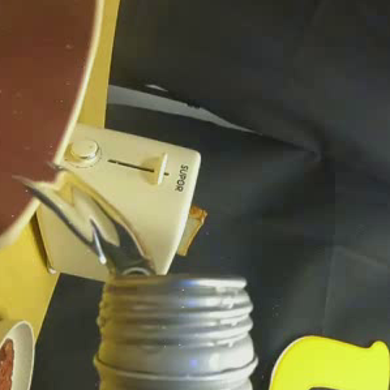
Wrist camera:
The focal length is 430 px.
Is pixel column 309, row 155 in front of pixel column 333, row 319, as seen from the camera? Reply YES or NO.
NO
Which is at less depth: pixel column 273, row 137 or pixel column 222, row 61?
It looks like pixel column 222, row 61 is nearer.
How far from the camera would you say pixel column 373, row 261 is? Give it in centimetres. Round it.
Depth: 96 cm.
For this image, determine the depth of pixel column 258, row 189. Give it in centimetres. Round it.
The depth is 97 cm.
Checking: how far is pixel column 304, row 280 from my camera right now? Give it in centimetres. Round it.
Its depth is about 85 cm.
